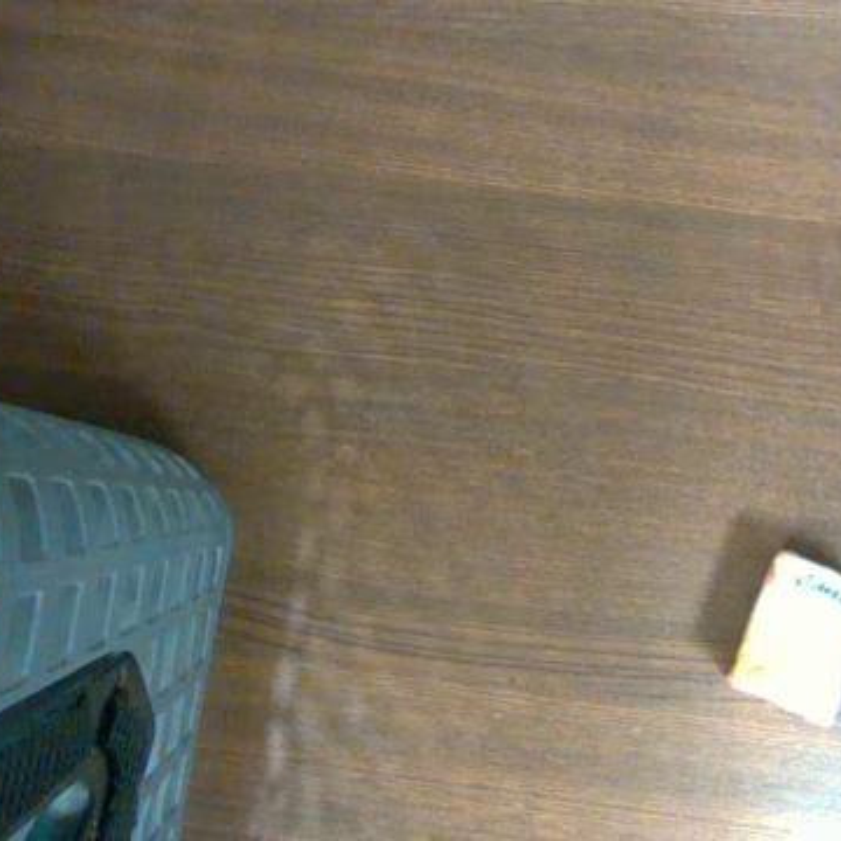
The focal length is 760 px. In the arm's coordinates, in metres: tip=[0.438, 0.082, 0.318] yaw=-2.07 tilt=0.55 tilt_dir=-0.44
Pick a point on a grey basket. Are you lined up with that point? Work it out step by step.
Grey basket: pixel (29, 529)
Where the gripper would land: (546, 539)
Gap right in the image ≈ -0.154 m
Gap up in the image ≈ 0.012 m
Image right, in the arm's axes = (cos(yaw), sin(yaw)) = (cos(-2.07), sin(-2.07)) = (-0.479, -0.878)
Image up, in the arm's axes = (-sin(yaw), cos(yaw)) = (0.878, -0.479)
Move = gap right * image right + gap up * image up = -0.154 * (-0.479, -0.878) + 0.012 * (0.878, -0.479) = (0.084, 0.129) m
New position = tip + move = (0.438, 0.082) + (0.084, 0.129) = (0.522, 0.211) m
Length of the move = sqrt(0.084^2 + 0.129^2) = 0.154 m
Lined up (within 0.02 m)? 0.154 >= 0.02, so no
